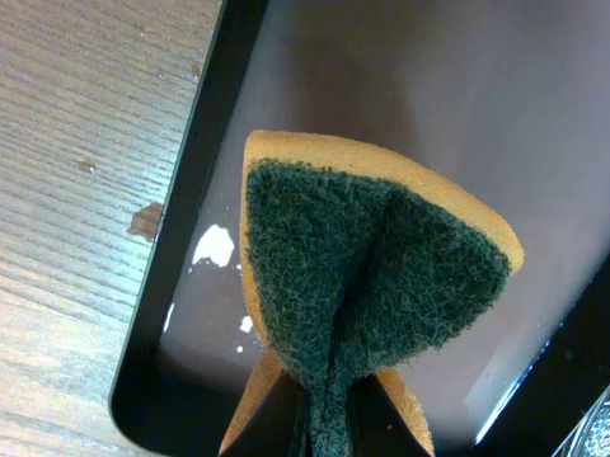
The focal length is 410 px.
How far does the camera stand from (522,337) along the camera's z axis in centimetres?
19.8

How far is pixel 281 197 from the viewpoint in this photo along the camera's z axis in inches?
3.38

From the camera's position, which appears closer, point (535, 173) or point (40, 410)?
point (535, 173)

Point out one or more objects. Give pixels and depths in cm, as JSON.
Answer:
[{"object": "sponge", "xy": [362, 279], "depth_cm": 9.2}, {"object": "brown tray", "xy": [528, 114], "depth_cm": 16.0}]

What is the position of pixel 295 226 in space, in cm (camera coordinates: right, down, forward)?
(-0.2, 0.0, 8.7)

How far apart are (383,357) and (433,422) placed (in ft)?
0.526

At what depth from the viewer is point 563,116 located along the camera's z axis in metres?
0.160

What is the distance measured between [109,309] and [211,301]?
49 millimetres

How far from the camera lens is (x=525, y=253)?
0.181 m

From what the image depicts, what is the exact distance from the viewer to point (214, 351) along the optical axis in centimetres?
20.2

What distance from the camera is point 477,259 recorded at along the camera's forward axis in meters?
0.084

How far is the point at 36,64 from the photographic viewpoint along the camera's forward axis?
159 millimetres

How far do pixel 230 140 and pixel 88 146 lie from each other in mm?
58

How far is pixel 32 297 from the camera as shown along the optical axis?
0.196m

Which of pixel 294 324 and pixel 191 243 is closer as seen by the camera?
pixel 294 324

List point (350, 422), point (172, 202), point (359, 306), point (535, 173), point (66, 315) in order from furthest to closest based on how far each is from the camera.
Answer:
point (66, 315), point (535, 173), point (172, 202), point (359, 306), point (350, 422)

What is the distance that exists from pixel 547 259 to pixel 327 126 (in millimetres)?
118

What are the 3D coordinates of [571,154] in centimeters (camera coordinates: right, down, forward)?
(11.1, -3.1, 16.5)
